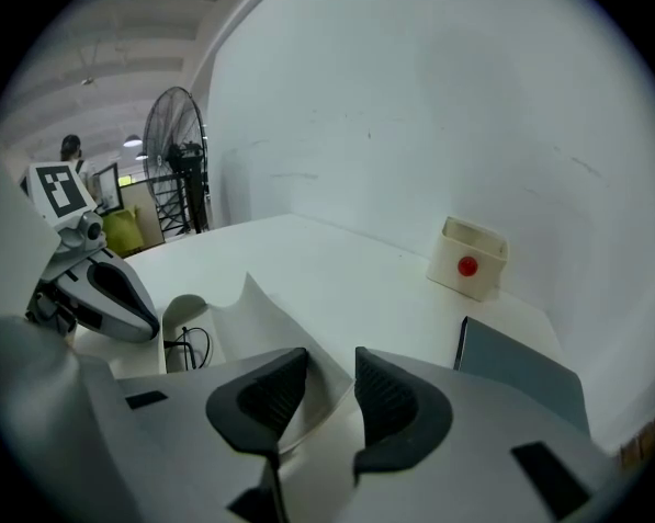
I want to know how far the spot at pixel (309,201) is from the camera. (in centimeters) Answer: It's roughly 54.5cm from the lens.
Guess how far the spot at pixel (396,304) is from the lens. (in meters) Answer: The camera is 0.221m from the spot at pixel (396,304).
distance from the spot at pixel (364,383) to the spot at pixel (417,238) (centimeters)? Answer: 35.8cm or so.
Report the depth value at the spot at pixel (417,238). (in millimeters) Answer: I'd estimate 362mm.
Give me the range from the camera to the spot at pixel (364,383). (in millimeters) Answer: About 86mm from the camera.
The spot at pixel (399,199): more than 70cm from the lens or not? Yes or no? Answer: No.
